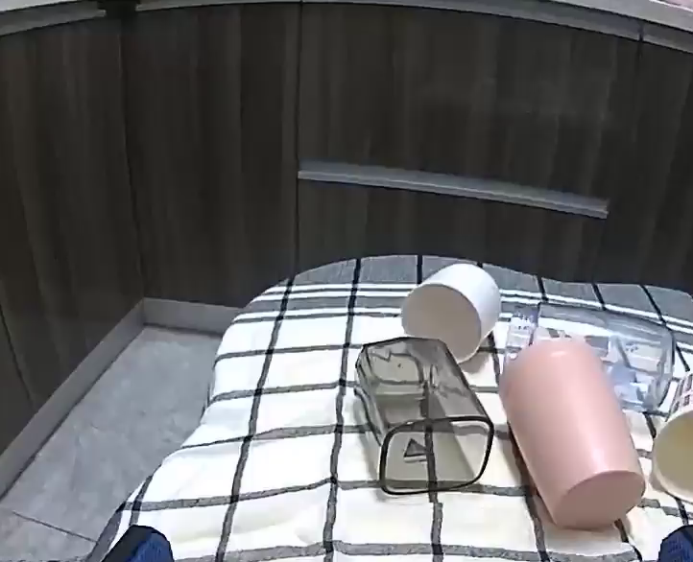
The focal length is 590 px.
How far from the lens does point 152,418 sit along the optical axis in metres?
1.12

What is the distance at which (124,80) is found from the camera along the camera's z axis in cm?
112.0

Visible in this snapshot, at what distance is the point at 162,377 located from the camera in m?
1.24

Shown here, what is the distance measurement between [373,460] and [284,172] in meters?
0.86

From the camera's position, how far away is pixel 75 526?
0.87 metres

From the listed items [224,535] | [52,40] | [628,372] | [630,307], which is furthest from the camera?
[52,40]

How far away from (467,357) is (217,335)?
1.01 metres

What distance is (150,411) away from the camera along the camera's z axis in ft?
3.74

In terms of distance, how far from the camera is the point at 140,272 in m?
1.32

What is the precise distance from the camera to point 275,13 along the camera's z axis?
100.6 cm

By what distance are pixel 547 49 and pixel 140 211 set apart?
0.89 m

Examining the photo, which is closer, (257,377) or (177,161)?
(257,377)

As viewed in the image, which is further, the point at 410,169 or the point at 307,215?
the point at 307,215

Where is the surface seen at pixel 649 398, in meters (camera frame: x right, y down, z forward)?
(0.217, 0.081, 0.381)

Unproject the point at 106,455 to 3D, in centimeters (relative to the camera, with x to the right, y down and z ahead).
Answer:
(-46.4, 31.3, 102.4)

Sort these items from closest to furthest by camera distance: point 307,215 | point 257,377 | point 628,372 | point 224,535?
point 224,535 < point 628,372 < point 257,377 < point 307,215

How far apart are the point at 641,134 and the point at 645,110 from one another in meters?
0.05

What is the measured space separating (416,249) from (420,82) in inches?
12.89

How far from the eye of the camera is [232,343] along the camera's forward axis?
48.0 cm

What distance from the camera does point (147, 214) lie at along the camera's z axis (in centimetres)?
125.1

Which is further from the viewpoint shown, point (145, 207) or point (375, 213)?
point (145, 207)

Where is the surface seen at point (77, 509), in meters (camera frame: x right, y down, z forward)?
(-0.480, 0.377, 0.900)

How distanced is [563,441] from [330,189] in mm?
887
